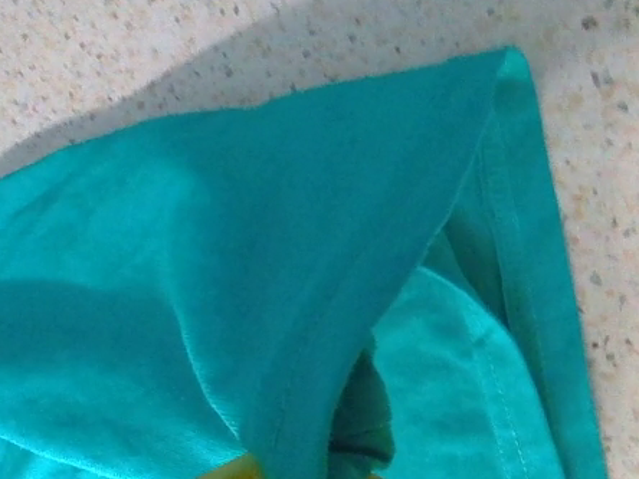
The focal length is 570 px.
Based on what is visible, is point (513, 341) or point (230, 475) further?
point (513, 341)

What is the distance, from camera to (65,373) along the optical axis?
223 mm

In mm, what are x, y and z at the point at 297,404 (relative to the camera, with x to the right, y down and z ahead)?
(-3, 25, 84)

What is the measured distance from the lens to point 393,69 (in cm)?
18.2

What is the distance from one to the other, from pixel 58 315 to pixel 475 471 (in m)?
0.18

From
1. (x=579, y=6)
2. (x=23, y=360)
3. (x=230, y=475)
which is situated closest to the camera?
(x=230, y=475)

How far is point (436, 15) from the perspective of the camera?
176 mm

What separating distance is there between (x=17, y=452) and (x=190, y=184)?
0.576ft

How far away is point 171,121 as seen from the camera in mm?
216

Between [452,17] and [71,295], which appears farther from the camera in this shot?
[71,295]

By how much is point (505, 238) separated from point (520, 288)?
0.01m

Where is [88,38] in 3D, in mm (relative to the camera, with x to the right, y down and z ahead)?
(-97, -84, 233)

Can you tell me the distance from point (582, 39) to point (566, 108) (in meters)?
0.02

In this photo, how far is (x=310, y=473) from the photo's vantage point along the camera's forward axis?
3.12 inches

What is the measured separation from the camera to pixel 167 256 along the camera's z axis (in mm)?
199

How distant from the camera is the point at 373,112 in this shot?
0.17 metres

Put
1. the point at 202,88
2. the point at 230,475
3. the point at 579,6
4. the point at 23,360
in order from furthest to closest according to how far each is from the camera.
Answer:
the point at 23,360
the point at 202,88
the point at 579,6
the point at 230,475

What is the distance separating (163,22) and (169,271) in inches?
3.84

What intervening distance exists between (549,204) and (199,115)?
0.12m

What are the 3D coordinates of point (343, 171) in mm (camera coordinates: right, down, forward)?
(7, -19, 164)

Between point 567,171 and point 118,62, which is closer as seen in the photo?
point 567,171

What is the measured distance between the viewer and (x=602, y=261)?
16.1cm

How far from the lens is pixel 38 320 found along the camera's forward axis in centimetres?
23.6
